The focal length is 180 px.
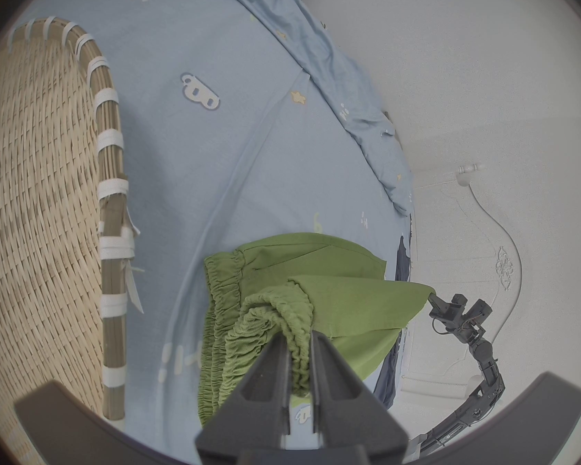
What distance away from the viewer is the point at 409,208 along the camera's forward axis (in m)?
0.763

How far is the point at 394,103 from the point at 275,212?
1581 millimetres

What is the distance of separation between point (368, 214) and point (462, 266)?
0.805 meters

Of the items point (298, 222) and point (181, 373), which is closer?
point (181, 373)

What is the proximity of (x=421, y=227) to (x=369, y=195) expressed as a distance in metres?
0.783

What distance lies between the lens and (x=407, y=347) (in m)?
0.737

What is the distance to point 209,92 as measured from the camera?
15.9 cm

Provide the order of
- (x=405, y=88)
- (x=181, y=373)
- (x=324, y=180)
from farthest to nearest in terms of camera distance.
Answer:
1. (x=405, y=88)
2. (x=324, y=180)
3. (x=181, y=373)

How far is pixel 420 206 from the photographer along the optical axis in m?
1.023

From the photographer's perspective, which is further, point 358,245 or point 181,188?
point 358,245

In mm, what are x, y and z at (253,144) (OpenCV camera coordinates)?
(-44, -104, 199)

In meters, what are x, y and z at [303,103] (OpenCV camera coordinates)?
(0.022, -0.243, 0.292)

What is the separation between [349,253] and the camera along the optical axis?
0.313 m

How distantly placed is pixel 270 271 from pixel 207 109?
18.5 cm

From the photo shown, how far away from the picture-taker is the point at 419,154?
1.246 metres

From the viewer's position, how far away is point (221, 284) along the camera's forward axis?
0.142 m

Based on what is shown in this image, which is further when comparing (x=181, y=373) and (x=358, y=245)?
(x=358, y=245)

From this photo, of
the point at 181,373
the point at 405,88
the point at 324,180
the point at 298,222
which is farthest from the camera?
the point at 405,88

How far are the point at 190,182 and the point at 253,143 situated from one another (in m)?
0.094

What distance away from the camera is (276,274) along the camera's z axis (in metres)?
0.188

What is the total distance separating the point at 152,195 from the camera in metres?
0.119

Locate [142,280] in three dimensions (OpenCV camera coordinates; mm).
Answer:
(-108, 34, 106)

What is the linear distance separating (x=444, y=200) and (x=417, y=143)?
741 mm
